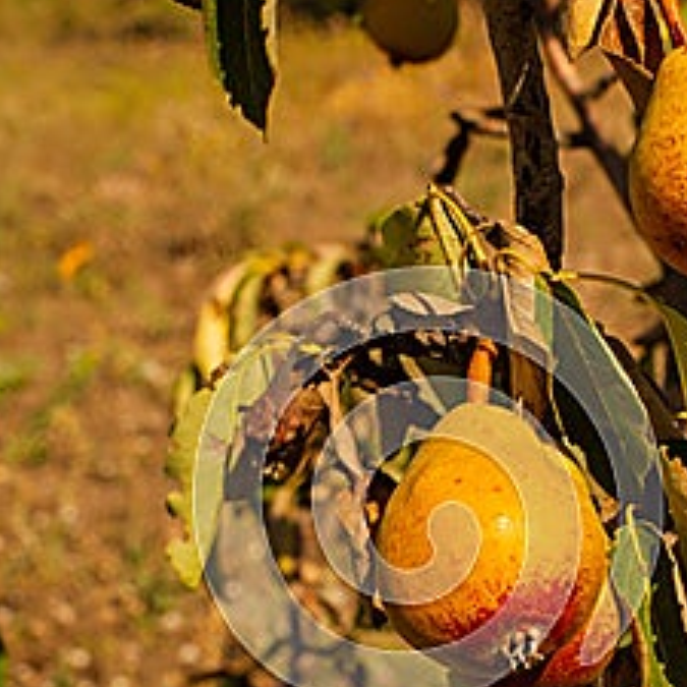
A gripper closing on the yellow pear at <490, 545> needs an opening of about 61 mm.
The actual distance between the tree branch at <511, 47> and the yellow pear at <490, 545> is close to 170 mm.
